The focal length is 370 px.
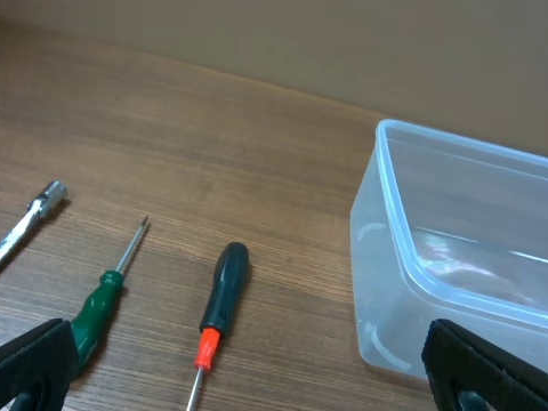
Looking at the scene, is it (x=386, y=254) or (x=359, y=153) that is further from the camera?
(x=359, y=153)

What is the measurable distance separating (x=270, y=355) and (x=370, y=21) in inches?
18.34

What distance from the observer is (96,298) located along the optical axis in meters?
0.227

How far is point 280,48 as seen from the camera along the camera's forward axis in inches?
21.78

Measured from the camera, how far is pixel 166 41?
566mm

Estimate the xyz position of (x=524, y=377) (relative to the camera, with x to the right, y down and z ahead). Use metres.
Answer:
(0.043, 0.030, 0.066)

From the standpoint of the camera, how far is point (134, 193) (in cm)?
32.3

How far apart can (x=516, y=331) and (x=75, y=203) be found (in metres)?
0.314

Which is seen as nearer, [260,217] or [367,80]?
[260,217]

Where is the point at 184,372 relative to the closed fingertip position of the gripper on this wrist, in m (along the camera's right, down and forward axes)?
(-0.047, 0.065, 0.121)

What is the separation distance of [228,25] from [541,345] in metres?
0.523

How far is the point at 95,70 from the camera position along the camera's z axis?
0.491 meters

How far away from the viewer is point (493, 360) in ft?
0.238

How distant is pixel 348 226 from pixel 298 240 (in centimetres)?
5.8

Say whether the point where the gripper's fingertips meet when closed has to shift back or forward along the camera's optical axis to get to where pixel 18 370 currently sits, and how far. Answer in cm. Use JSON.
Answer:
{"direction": "back", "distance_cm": 2.5}

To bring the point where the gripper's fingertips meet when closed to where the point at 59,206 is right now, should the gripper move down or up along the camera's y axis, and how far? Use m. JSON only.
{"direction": "up", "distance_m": 0.033}

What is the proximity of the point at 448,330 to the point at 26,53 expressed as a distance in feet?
1.979

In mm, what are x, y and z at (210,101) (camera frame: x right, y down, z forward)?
(-85, -139, 492)

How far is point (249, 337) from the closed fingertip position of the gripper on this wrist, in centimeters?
15.9

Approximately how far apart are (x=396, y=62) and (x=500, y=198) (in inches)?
10.88

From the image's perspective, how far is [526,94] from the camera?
0.548 meters

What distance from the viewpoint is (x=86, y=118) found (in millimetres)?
399

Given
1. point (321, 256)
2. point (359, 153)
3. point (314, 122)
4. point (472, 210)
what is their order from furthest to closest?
1. point (314, 122)
2. point (359, 153)
3. point (472, 210)
4. point (321, 256)

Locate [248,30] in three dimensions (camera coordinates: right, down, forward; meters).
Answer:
(-0.038, -0.258, 0.543)

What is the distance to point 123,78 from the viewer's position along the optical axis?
1.610 feet

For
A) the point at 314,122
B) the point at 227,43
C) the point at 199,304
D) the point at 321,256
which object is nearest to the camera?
the point at 199,304

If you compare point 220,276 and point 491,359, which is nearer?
point 491,359
